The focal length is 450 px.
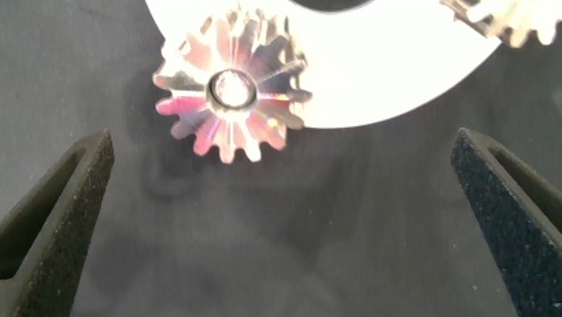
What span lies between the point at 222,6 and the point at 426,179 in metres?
0.11

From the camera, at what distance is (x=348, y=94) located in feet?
0.57

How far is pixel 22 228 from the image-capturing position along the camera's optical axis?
0.09 metres

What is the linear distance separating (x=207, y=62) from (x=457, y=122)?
0.11 m

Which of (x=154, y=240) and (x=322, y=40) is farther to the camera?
(x=154, y=240)

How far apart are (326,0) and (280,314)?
16.7 centimetres

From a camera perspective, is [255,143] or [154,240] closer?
[255,143]

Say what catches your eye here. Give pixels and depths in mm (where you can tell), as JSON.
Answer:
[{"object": "larger gear", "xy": [232, 88], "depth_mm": 139}, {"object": "white ring plate", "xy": [373, 67]}]

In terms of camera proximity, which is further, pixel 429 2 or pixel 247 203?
pixel 247 203

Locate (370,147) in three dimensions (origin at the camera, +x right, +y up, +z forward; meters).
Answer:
(0.038, 0.005, 0.194)

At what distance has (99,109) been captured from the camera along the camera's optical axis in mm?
186

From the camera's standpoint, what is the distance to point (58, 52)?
0.568 ft

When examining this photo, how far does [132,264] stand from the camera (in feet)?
0.75

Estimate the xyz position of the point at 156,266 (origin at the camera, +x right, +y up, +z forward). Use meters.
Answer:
(-0.066, -0.058, 0.231)

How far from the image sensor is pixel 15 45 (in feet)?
0.56

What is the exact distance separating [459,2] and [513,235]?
0.248ft

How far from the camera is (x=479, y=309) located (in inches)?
9.47

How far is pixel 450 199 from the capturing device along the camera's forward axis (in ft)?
0.68
